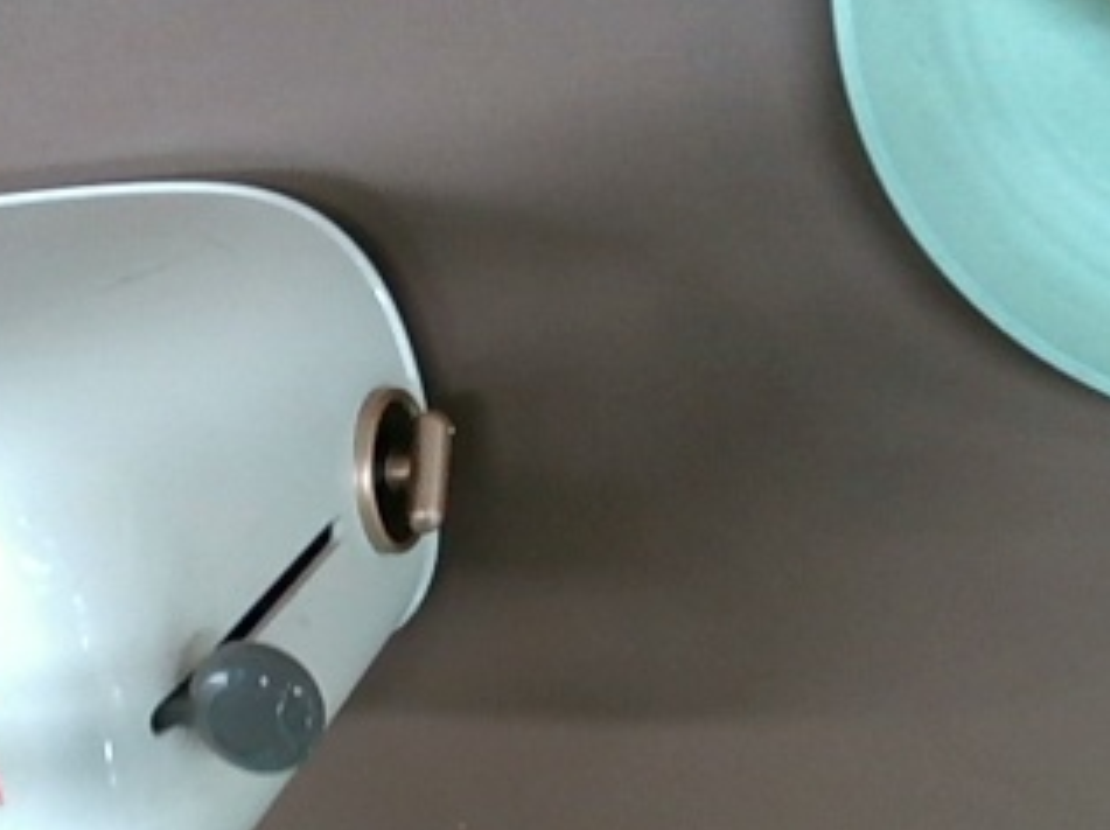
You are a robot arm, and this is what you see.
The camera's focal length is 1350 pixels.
With the gripper at the image centre, which of its sides is more likely to bump the pale green plate at (1027, 236), left or right? right
Using the usual image convention with the origin at the top-left corner, which has a smaller row index: the round knob or the toaster button at (253, 705)? the round knob
Reading the picture as a north-up map, is the toaster button at (253, 705) further north than the round knob? no
